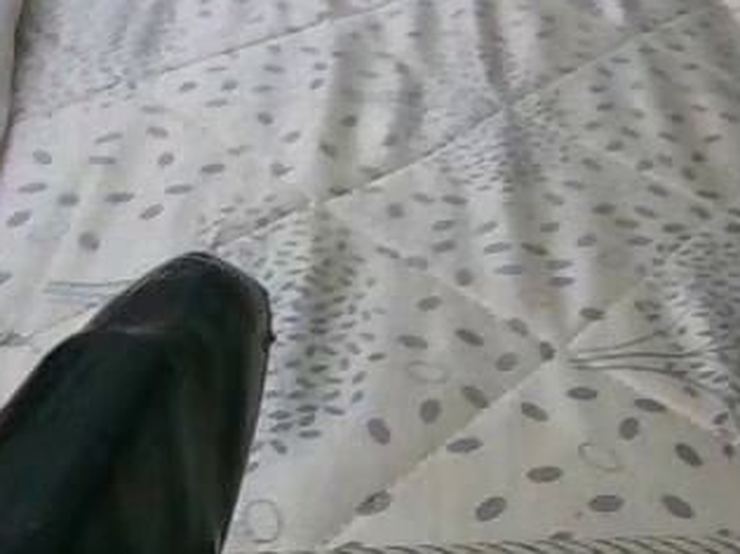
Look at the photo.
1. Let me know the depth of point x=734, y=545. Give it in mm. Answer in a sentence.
Along the camera's viewing axis, point x=734, y=545 is 219 mm out.
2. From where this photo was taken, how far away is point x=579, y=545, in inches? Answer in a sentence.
From where the picture was taken, point x=579, y=545 is about 8.6 in away.
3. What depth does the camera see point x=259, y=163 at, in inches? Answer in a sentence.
Along the camera's viewing axis, point x=259, y=163 is 13.0 in out.
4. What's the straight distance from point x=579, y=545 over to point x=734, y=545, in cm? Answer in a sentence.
Measured point to point, point x=579, y=545 and point x=734, y=545 are 3.8 cm apart.
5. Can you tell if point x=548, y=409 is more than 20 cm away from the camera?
yep
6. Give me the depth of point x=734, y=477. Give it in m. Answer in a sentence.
In camera coordinates, point x=734, y=477 has a depth of 0.236 m.
